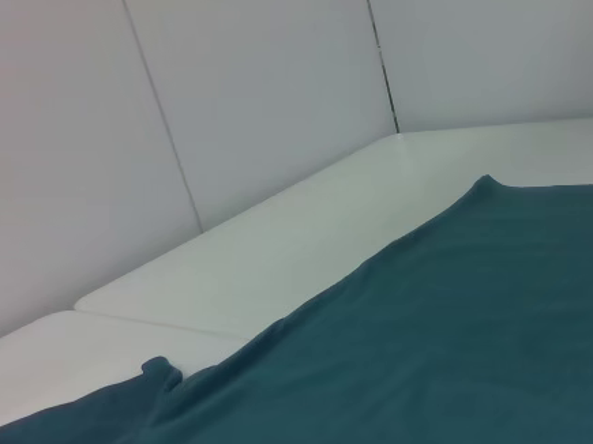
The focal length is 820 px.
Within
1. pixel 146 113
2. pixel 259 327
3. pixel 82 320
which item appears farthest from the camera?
pixel 146 113

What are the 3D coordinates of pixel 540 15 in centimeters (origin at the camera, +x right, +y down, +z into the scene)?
(30.3, -25.6, 102.2)

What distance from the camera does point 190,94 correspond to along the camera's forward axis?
1.05m

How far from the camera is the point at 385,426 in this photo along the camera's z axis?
0.50 meters

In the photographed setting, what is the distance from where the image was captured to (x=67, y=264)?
37.89 inches

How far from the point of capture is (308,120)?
3.878ft

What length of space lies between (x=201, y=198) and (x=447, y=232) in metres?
0.39

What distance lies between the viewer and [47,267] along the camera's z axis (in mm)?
946

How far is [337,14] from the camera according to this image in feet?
3.92

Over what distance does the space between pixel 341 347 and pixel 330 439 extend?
128 millimetres

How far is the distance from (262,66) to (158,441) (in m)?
0.67

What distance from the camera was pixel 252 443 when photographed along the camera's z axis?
1.723 ft

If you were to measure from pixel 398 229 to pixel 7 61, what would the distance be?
0.45 metres

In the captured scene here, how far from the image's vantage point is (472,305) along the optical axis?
628 millimetres

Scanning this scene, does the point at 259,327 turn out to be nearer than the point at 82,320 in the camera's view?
Yes

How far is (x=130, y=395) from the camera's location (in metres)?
0.64

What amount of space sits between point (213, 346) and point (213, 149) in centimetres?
42.8

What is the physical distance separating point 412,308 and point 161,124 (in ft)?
1.62

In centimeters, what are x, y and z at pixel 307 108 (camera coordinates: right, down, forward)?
(1.6, -16.1, 117.8)

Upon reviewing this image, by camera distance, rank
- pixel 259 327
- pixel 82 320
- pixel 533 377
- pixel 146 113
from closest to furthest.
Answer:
pixel 533 377
pixel 259 327
pixel 82 320
pixel 146 113

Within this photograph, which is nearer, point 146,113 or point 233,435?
point 233,435

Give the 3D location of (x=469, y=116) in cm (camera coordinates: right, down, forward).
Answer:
(24.7, -15.1, 117.1)

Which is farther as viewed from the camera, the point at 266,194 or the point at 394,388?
the point at 266,194
